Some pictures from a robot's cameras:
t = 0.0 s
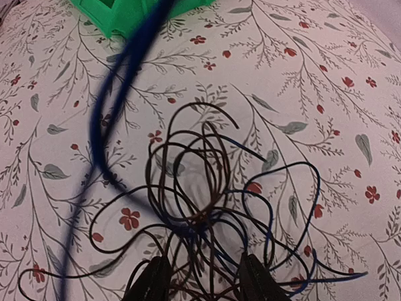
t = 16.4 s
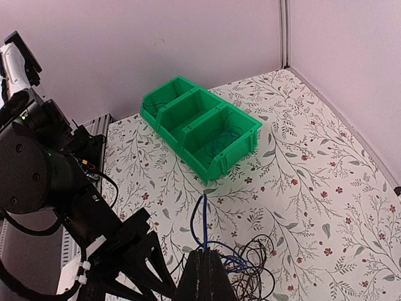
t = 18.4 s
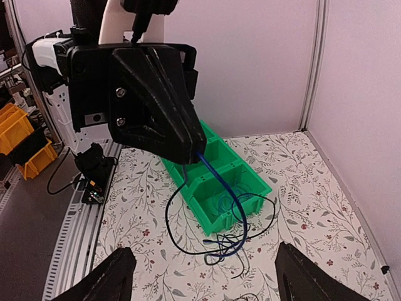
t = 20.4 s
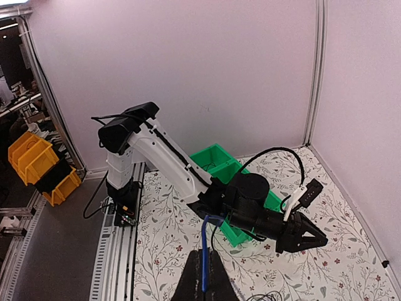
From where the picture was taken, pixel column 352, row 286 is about 38.3 cm away.
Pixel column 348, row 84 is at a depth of 56.1 cm.
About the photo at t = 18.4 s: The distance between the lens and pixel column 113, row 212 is 54.8 cm.
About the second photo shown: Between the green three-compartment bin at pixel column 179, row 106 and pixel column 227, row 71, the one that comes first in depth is the green three-compartment bin at pixel column 179, row 106.
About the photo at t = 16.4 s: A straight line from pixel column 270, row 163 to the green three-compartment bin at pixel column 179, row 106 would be 29.6 cm long.
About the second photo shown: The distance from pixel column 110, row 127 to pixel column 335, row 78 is 76.7 cm.
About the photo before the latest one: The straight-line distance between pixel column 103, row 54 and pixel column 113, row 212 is 52.8 cm.
